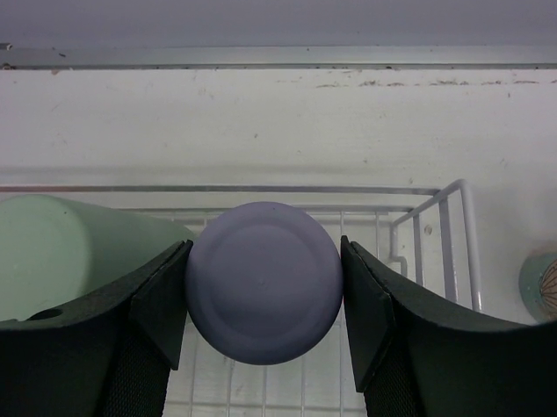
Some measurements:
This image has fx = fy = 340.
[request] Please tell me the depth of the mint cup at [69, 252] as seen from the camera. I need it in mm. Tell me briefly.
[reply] 134 millimetres, roughly.
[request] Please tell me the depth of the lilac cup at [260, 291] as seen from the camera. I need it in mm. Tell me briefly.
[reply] 124 millimetres, roughly.
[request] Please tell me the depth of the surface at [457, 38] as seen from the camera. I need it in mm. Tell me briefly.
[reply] 343 millimetres, roughly.
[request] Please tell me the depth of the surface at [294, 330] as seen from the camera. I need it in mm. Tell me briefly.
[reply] 122 millimetres, roughly.
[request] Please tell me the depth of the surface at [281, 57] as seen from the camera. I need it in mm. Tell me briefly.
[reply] 359 millimetres, roughly.
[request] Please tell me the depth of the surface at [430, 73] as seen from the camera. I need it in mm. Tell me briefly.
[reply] 328 millimetres, roughly.
